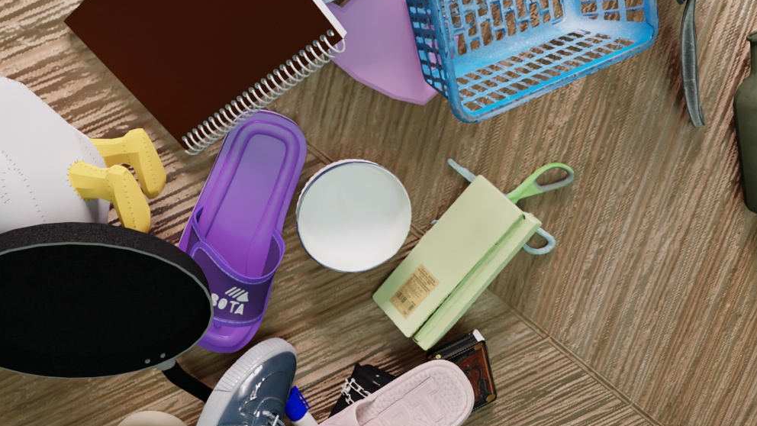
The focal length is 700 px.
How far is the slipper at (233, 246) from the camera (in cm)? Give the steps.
Edge pixels: (275, 112), (200, 346)
Real size across the view ≈ 24.6 cm
Apparent size = sqrt((275 - 200)^2 + (346 - 112)^2) = 246 px
Depth = focal length * real size / apparent size = 700 * 24.6 / 246 = 70.0 cm
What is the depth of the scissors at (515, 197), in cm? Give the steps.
Edge pixels: (450, 167), (571, 167)
Real size across the view ≈ 13.5 cm
Apparent size = 571 - 450 = 121 px
Depth = focal length * real size / apparent size = 700 * 13.5 / 121 = 78.1 cm
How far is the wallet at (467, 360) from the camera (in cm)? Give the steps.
Edge pixels: (451, 340), (485, 405)
Real size across the view ≈ 8.6 cm
Apparent size = sqrt((485 - 451)^2 + (405 - 340)^2) = 73 px
Depth = focal length * real size / apparent size = 700 * 8.6 / 73 = 82.5 cm
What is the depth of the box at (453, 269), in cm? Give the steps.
Edge pixels: (509, 198), (397, 328)
Real size across the view ≈ 19.0 cm
Apparent size = sqrt((509 - 397)^2 + (328 - 198)^2) = 172 px
Depth = focal length * real size / apparent size = 700 * 19.0 / 172 = 77.3 cm
